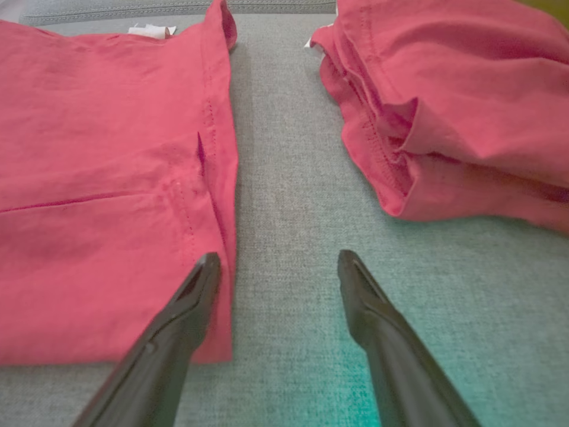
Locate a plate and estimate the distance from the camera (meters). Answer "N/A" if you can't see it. N/A
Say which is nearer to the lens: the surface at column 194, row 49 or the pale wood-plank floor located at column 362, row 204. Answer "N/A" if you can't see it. N/A
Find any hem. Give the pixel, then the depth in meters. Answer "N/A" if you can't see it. column 386, row 168, 0.14 metres
